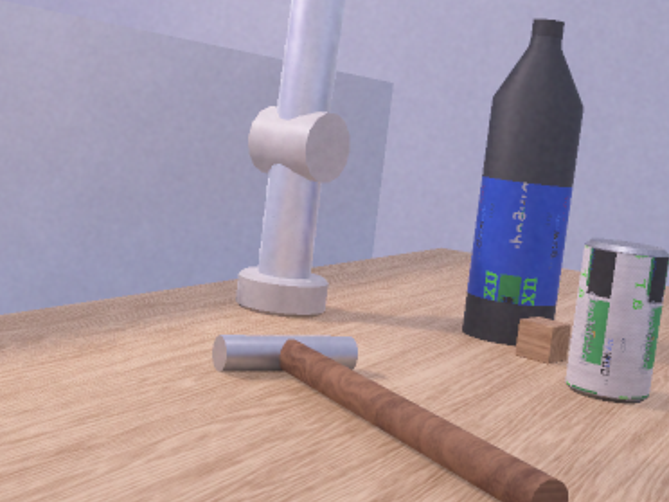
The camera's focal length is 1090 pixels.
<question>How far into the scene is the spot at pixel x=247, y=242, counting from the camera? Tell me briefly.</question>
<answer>1.505 m.</answer>
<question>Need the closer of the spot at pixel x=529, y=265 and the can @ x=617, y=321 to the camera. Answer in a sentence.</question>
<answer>The can @ x=617, y=321 is closer to the camera.</answer>
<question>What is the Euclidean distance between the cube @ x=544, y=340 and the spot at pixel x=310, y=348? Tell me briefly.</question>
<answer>Roughly 0.270 m in a straight line.</answer>
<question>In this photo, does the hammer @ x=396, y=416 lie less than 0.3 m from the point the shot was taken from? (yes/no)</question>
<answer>no</answer>
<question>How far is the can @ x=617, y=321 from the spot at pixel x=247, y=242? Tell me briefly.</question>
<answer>About 0.748 m.</answer>
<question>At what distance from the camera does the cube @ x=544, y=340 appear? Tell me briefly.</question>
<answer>Roughly 0.972 m.</answer>
